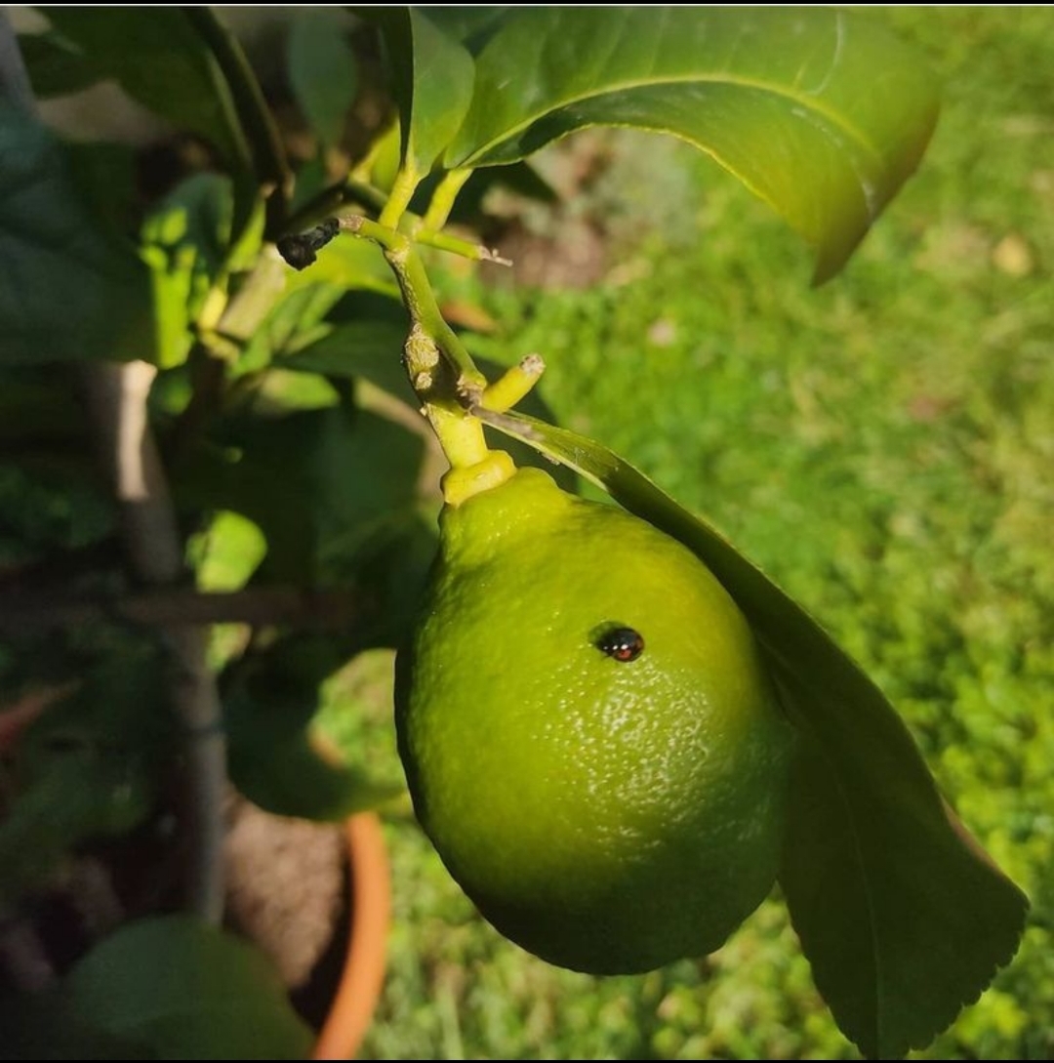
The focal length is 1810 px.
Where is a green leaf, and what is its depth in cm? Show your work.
Location: (846, 808)
Opposite edges: (516, 415), (962, 1004)
Apparent span = √((962 - 516)² + (1004 - 415)²) = 739 px
Actual span ≈ 10.6 cm
Depth = focal length × actual span / apparent span = 1810 × 10.6 / 739 = 26.0 cm
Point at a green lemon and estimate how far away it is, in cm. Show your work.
Location: (590, 732)
Opposite edges: (502, 486), (671, 958)
Apparent span = √((671 - 502)² + (958 - 486)²) = 501 px
Actual span ≈ 6.8 cm
Depth = focal length × actual span / apparent span = 1810 × 6.8 / 501 = 24.6 cm
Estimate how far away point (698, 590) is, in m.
0.248
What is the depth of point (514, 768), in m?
0.242
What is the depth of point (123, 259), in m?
0.295
